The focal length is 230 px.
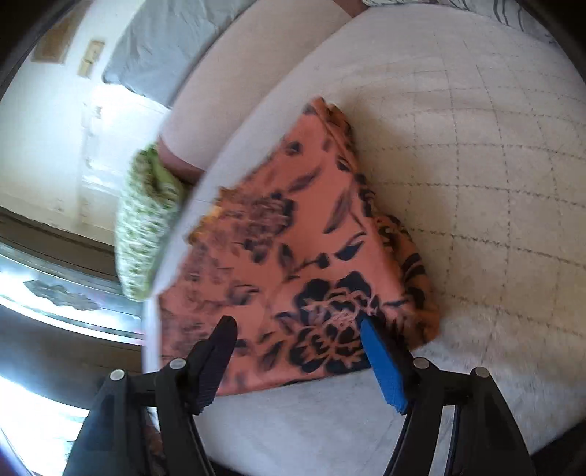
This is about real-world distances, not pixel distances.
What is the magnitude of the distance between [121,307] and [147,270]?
0.683m

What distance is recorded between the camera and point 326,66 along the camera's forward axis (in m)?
0.266

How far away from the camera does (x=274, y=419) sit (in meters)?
0.161

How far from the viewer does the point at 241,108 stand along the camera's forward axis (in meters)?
0.480

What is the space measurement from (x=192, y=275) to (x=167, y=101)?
63.5 cm

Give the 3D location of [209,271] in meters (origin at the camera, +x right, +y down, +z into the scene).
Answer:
(-0.117, 0.021, 0.288)

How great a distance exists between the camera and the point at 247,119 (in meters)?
0.465

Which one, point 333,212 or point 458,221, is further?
point 333,212

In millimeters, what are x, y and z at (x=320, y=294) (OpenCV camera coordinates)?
(15, 24, 139)

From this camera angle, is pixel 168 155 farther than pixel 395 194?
Yes

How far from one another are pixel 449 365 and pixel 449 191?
0.103m

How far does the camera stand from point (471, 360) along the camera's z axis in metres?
0.081

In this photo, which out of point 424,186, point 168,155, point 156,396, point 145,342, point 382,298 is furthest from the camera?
point 145,342

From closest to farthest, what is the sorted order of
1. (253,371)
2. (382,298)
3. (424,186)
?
(382,298) → (424,186) → (253,371)

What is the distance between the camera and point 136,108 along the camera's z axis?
0.609 metres

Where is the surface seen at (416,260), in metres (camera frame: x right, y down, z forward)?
(0.066, 0.003, 0.111)

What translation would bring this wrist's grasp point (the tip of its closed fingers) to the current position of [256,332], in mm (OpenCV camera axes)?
(-34, 27, 48)

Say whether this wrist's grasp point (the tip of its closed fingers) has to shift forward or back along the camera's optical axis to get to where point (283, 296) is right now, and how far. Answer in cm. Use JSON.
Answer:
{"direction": "forward", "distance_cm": 3.5}

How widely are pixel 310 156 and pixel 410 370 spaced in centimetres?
17.4

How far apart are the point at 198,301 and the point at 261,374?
7.09 inches

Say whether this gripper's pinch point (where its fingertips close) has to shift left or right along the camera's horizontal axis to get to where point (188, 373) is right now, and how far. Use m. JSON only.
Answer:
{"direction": "left", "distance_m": 0.041}

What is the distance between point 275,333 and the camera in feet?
0.529

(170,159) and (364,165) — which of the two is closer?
(364,165)

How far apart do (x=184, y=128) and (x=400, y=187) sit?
63.9cm

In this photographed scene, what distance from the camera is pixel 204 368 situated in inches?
2.81

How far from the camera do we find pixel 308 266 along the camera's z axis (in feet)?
0.505

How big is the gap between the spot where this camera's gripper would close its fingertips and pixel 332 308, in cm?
2.1
